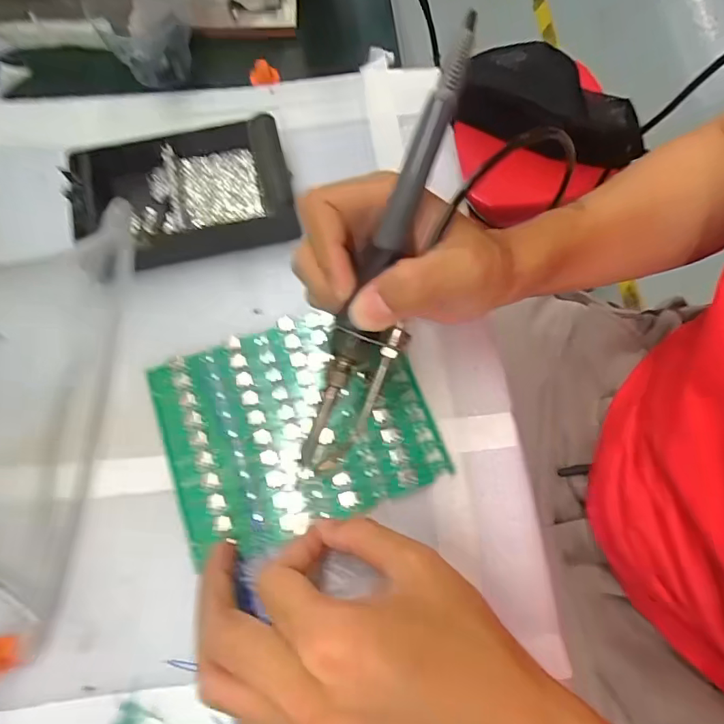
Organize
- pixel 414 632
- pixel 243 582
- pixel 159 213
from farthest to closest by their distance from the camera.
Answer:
pixel 159 213
pixel 243 582
pixel 414 632

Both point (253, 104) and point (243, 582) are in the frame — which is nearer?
point (243, 582)

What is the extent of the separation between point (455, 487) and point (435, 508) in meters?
0.016

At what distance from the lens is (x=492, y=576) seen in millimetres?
262

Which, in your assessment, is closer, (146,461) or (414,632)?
(414,632)

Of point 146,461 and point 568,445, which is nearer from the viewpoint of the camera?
point 146,461

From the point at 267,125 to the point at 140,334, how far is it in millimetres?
148

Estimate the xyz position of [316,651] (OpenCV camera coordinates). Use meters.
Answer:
(-0.016, 0.102, 0.179)

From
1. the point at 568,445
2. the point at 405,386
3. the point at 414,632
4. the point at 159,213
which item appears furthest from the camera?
the point at 568,445

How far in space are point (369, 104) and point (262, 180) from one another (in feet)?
0.368

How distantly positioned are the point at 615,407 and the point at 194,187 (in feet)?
1.221

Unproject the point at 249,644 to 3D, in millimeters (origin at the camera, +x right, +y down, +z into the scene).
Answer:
(-44, 110, 199)

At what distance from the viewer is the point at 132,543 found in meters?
0.261

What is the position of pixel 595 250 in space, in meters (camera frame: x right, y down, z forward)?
(0.138, -0.066, 0.301)

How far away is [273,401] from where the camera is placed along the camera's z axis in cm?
28.4

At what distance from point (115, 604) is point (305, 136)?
303 mm

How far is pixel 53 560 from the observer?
0.259 m

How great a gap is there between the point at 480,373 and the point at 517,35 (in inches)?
99.28

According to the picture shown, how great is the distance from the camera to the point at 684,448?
33.4cm

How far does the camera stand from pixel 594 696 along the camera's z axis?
38.4 cm

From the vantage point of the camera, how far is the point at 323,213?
0.220 m

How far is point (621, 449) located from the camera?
402 mm

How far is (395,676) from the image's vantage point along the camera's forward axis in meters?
0.178
